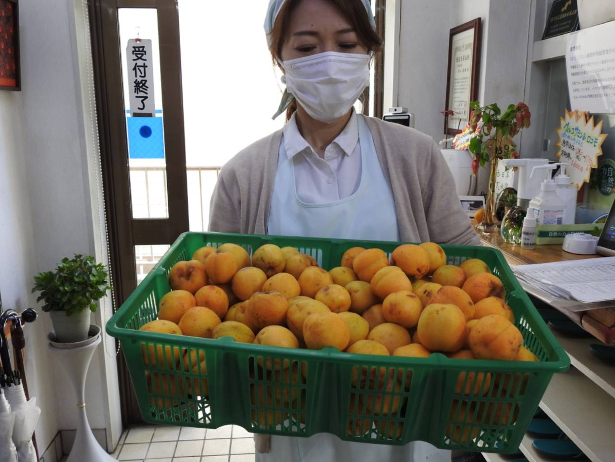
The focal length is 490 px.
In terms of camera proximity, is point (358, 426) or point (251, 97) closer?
point (358, 426)

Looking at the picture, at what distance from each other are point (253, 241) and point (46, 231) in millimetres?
1736

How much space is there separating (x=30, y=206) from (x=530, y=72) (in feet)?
8.12

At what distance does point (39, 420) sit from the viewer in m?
2.35

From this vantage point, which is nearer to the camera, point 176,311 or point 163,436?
point 176,311

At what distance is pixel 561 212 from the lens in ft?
6.00

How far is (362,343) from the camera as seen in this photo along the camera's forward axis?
0.71 meters

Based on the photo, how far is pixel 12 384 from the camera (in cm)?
167

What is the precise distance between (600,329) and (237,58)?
4627 millimetres

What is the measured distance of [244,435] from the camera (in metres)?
2.76

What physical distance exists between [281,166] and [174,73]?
149 centimetres

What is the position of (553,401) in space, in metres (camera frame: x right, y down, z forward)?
(0.72, 0.50, 1.45)

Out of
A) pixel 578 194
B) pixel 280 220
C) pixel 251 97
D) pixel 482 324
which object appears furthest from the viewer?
pixel 251 97

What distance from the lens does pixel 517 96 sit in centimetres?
242

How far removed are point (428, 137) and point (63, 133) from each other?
1811 millimetres

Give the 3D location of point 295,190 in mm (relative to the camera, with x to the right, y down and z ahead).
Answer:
(-31, -106, 1286)

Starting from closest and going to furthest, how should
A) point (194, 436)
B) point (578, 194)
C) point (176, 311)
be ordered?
1. point (176, 311)
2. point (578, 194)
3. point (194, 436)

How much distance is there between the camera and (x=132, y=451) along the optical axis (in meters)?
2.65

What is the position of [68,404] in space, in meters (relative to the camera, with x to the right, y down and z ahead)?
(-1.25, 0.91, 2.57)

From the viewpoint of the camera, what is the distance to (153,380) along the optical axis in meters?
0.73

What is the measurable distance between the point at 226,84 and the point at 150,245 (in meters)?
3.00

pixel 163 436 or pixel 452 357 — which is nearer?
pixel 452 357

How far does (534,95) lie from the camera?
238 cm
